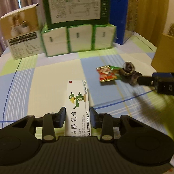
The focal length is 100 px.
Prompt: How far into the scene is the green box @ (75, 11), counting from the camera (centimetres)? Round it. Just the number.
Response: 23

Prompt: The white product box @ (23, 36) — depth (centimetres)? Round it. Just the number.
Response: 25

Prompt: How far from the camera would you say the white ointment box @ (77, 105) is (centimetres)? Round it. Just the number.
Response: 15

